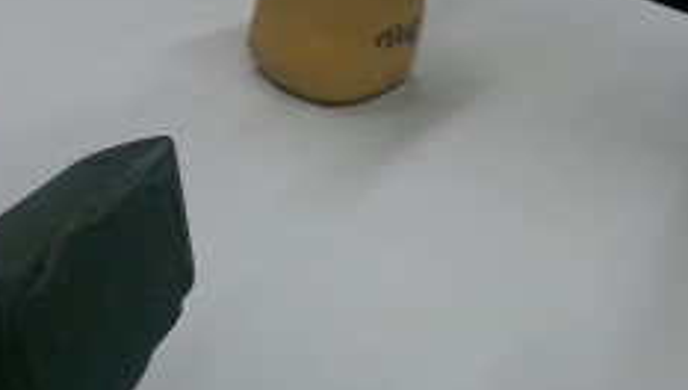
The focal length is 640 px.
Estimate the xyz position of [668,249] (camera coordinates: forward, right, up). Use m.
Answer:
(0.250, 0.134, -0.023)

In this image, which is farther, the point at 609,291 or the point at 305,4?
the point at 305,4

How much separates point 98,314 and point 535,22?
16.38 inches

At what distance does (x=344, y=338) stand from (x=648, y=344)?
0.104 metres

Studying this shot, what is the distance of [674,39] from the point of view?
0.448m

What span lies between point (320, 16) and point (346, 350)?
0.494 feet

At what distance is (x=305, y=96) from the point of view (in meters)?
0.302

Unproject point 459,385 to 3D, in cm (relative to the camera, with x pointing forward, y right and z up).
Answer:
(18.8, 3.4, -5.7)

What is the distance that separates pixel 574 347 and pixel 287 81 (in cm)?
17.3

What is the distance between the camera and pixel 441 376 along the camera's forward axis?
19.0cm

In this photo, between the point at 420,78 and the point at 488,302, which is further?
the point at 420,78

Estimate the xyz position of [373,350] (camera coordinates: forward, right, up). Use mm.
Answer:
(196, 9, -47)

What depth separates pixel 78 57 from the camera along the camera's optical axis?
310 millimetres

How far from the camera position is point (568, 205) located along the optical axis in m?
0.266

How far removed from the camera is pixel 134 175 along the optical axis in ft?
0.265

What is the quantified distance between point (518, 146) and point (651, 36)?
22.7cm

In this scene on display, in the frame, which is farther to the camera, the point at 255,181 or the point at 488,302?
the point at 255,181

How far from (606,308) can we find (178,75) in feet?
0.705

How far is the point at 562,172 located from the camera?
28.5cm

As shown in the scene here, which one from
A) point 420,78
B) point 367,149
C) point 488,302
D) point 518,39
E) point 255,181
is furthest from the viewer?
point 518,39

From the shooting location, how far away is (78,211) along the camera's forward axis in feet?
0.239

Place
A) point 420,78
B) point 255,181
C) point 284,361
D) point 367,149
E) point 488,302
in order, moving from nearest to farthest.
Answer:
point 284,361
point 488,302
point 255,181
point 367,149
point 420,78

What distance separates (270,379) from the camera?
18.5 cm
